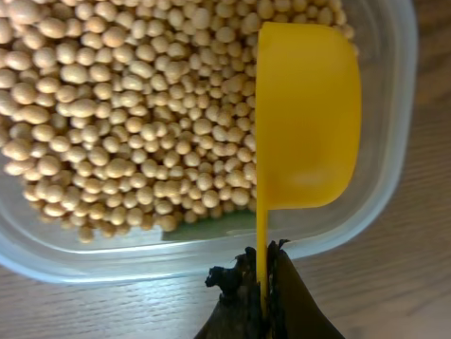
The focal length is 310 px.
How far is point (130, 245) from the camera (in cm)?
12.9
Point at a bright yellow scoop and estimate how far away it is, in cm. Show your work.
Position in the image: (308, 74)
Opposite edges: (258, 160), (355, 160)
Size in pixels = 355 − 258 = 97 px
Real size ≈ 3.3 cm
Depth = focal length × real size ÷ size in pixels = 310 × 3.3 ÷ 97 = 10.5 cm
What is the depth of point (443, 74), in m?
0.190
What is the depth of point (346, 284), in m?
0.236
